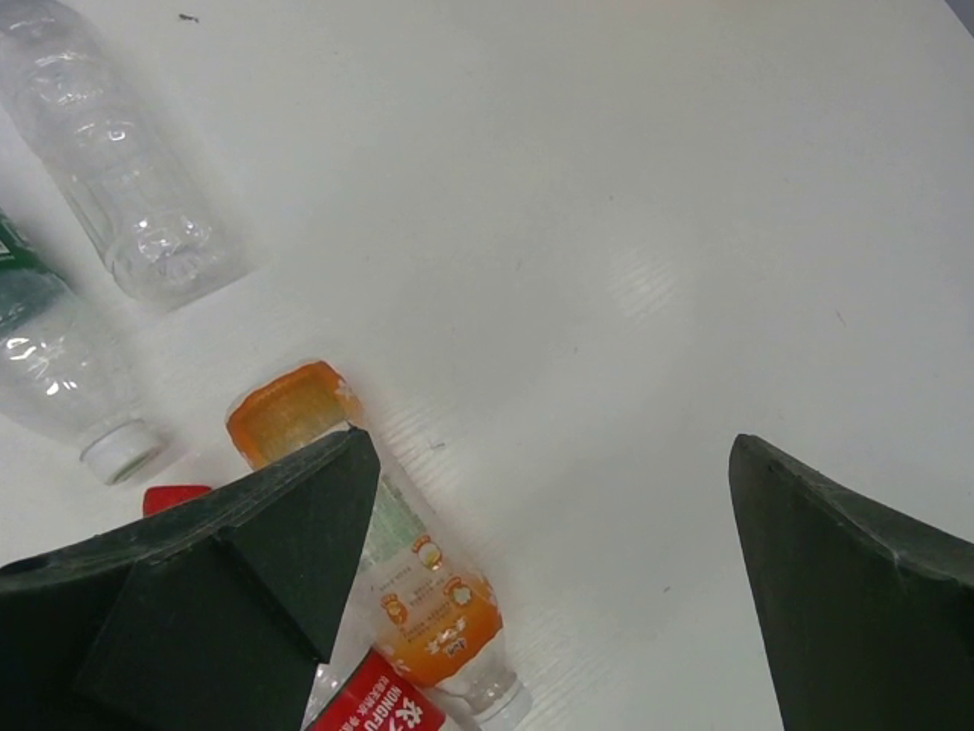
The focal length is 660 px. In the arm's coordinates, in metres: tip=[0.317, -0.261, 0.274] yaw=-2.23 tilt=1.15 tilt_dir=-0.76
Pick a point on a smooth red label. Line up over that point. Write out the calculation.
Smooth red label: at (361, 701)
Where the gripper would land: (467, 505)
Gap right in the image ≈ -0.050 m
Gap up in the image ≈ -0.097 m
Image right, in the arm's axes = (cos(yaw), sin(yaw)) = (cos(-2.23), sin(-2.23)) = (-0.612, -0.790)
Image up, in the arm's axes = (-sin(yaw), cos(yaw)) = (0.790, -0.612)
Move = gap right × image right + gap up × image up = -0.050 × (-0.612, -0.790) + (-0.097) × (0.790, -0.612) = (-0.046, 0.099) m
New position = tip + move = (0.317, -0.261) + (-0.046, 0.099) = (0.271, -0.162) m
Distance to move = √((-0.046)² + 0.099²) = 0.109 m
Already lined up (within 0.02 m)? 0.109 ≥ 0.02, so no
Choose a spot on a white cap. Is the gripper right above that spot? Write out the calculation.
White cap: at (119, 453)
Where the gripper would land: (467, 505)
Gap right in the image ≈ -0.179 m
Gap up in the image ≈ 0.019 m
Image right, in the arm's axes = (cos(yaw), sin(yaw)) = (cos(-2.23), sin(-2.23)) = (-0.612, -0.790)
Image up, in the arm's axes = (-sin(yaw), cos(yaw)) = (0.790, -0.612)
Move = gap right × image right + gap up × image up = -0.179 × (-0.612, -0.790) + 0.019 × (0.790, -0.612) = (0.125, 0.130) m
New position = tip + move = (0.317, -0.261) + (0.125, 0.130) = (0.442, -0.131) m
Distance to move = √(0.125² + 0.130²) = 0.180 m
Lined up (within 0.02 m)? 0.180 ≥ 0.02, so no
